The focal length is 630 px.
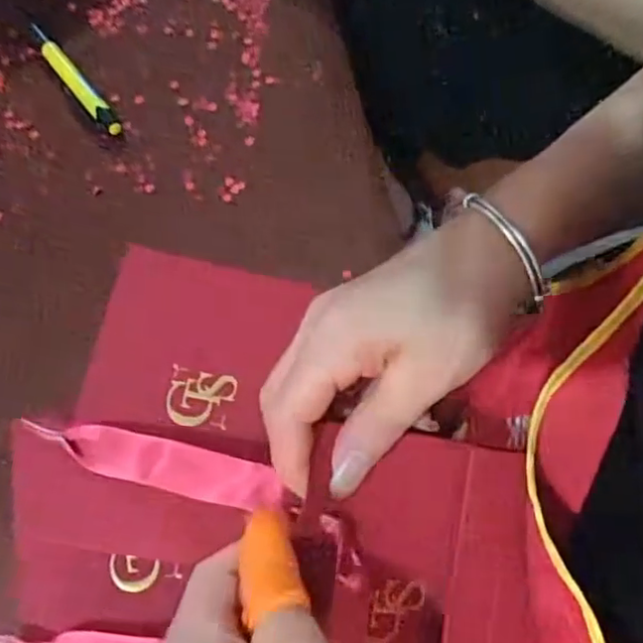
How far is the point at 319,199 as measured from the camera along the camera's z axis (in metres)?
0.364

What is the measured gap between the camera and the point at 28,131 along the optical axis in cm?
36.3

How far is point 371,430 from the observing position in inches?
9.01

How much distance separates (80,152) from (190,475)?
207 millimetres

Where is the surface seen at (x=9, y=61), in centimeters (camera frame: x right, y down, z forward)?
(-18.7, -15.6, 37.7)

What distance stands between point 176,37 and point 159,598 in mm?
320

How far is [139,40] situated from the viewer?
38.7cm

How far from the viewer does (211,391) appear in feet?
0.941

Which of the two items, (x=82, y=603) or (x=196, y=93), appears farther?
(x=196, y=93)

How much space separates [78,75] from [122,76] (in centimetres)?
2.5

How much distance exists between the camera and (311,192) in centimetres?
36.3

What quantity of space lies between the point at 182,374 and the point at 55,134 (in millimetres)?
175

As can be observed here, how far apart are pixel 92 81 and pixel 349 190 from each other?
6.56 inches

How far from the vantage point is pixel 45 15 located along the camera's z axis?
387 mm

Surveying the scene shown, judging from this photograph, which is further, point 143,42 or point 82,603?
point 143,42

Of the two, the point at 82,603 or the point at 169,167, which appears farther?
the point at 169,167

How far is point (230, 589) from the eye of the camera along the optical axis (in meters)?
0.203

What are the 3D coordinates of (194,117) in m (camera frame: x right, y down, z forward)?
(-0.074, -0.120, 0.369)

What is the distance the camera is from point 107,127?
36.2 centimetres

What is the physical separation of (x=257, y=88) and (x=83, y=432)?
0.225 metres

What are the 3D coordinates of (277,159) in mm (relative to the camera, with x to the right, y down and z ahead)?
(-25, -93, 361)
